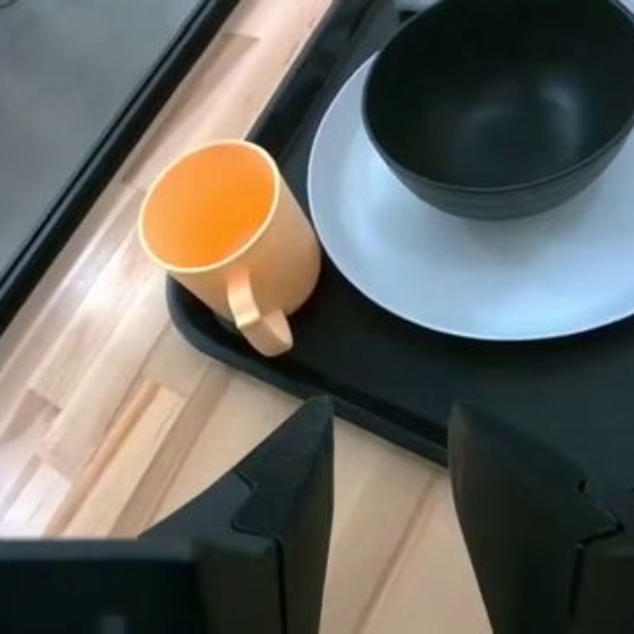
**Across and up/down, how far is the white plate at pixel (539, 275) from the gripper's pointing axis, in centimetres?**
It's 10.5 centimeters to the right and 3.2 centimeters down.

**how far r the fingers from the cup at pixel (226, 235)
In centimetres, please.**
Roughly 28.2 centimeters.

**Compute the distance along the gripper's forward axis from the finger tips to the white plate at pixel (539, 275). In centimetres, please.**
Roughly 22.4 centimeters ahead of the tips.

